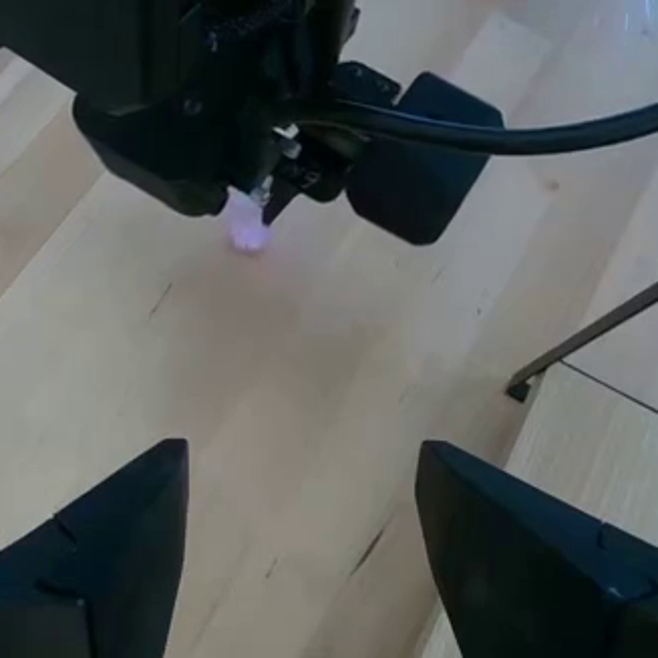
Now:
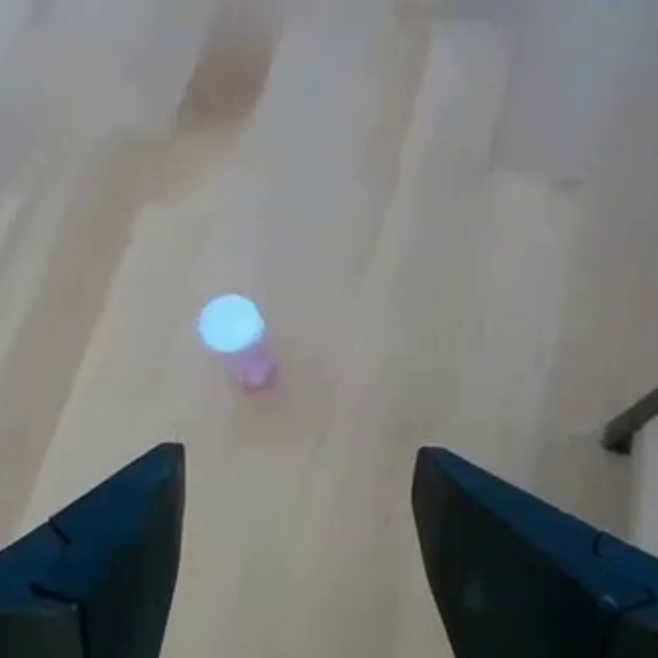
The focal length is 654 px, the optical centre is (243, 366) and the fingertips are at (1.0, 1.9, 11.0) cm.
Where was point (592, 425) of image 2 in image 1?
[503, 372]
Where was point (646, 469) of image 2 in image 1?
[533, 408]
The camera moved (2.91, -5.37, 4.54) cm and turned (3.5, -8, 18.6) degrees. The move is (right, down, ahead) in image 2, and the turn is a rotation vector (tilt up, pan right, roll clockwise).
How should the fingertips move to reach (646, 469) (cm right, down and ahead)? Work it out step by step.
In image 1: (533, 408)
Lens distortion: small
Without the rotation = (533, 408) rotated by (-3.5, 8, -18.6) degrees = (654, 335)
Disparity in y = 335 - 469 = -134 px
Pixels from centre = 335 - 366 = -31 px
Depth = (focal length * move down - pixels from centre * move ahead) / disparity = (654 * (-5.37) - (-31) * 4.54) / (-134) = (-3511.98 - (-140.74)) / (-134) = -3371.24 / (-134) = 25.2 cm
Right of the camera ~ 15.8 cm
Down from the camera ~ 4.0 cm
From the fingertips = (right, down, depth) - fingertips = (15.8, 4.0, 25.2) - (1.0, 1.9, 11.0) = (14.8, 2.1, 14.2) cm
If I closed now, would that point be between the fingertips? no
